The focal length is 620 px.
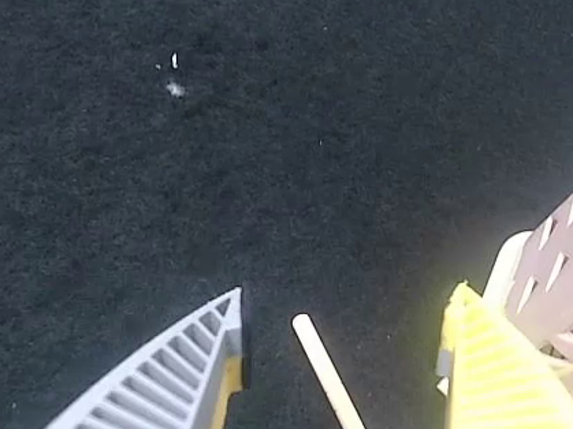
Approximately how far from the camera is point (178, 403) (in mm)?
94

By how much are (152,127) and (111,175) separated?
0.025 metres

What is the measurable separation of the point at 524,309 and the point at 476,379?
0.260 feet

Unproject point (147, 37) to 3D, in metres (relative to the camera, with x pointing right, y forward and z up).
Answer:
(-0.053, 0.242, 0.068)

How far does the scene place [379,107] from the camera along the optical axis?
250 millimetres

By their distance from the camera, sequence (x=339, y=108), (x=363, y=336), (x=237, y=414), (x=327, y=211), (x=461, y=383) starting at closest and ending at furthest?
(x=461, y=383) < (x=237, y=414) < (x=363, y=336) < (x=327, y=211) < (x=339, y=108)

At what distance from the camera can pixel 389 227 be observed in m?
0.221

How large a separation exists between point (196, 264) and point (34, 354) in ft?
0.171

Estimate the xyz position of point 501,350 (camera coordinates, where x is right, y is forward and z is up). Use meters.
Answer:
(0.039, 0.111, -0.025)

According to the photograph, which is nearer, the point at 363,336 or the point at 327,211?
the point at 363,336

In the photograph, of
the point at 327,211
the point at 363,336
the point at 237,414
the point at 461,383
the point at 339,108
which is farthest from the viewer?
the point at 339,108

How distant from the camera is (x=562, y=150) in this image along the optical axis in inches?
10.26

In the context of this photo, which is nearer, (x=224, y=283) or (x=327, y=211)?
(x=224, y=283)

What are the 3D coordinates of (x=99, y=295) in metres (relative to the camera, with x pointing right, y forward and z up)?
(-0.055, 0.187, -0.024)

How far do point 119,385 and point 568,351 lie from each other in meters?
0.116

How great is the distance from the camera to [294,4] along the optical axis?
0.887 ft

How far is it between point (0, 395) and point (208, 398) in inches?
3.76

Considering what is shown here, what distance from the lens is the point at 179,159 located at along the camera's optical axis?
0.713ft

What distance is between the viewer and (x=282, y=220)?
0.213 meters

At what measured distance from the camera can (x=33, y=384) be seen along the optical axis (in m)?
0.171

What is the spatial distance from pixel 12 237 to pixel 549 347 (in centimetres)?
15.7

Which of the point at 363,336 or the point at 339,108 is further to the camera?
the point at 339,108

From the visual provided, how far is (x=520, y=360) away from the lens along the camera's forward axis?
0.353ft
